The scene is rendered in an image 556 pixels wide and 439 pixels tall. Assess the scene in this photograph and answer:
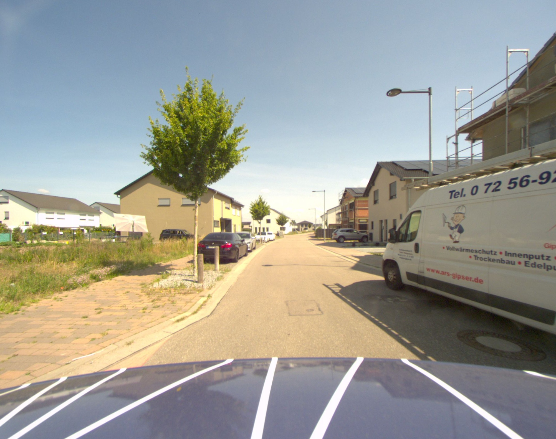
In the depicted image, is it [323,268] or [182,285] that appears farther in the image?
[323,268]

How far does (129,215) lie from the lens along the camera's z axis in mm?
28355

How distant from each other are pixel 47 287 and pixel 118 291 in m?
1.53

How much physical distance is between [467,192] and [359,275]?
5.48 m

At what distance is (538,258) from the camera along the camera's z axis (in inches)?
119

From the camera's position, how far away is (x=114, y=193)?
30289mm

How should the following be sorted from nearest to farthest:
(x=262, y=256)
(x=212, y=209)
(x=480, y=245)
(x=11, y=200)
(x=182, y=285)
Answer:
(x=480, y=245)
(x=182, y=285)
(x=262, y=256)
(x=212, y=209)
(x=11, y=200)

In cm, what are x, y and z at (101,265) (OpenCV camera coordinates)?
(-662, 173, 932)

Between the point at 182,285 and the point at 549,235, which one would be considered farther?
the point at 182,285

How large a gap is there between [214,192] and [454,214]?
28441 mm

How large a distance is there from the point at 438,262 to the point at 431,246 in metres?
0.34

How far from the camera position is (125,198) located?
30620 mm

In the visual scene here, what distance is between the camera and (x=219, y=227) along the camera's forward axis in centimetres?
3228

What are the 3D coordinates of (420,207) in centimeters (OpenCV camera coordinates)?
(298, -25, 537)

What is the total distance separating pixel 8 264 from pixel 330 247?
2761 centimetres

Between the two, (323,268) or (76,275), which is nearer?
(76,275)

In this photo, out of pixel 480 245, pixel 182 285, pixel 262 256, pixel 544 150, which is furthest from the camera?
pixel 262 256

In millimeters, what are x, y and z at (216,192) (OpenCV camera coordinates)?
(-7609, -3214, 31195)

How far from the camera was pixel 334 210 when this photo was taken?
57506mm

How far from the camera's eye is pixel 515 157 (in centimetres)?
924

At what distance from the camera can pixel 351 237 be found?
29.1 metres

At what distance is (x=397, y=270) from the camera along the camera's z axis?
5962mm

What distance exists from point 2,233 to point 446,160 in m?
46.0
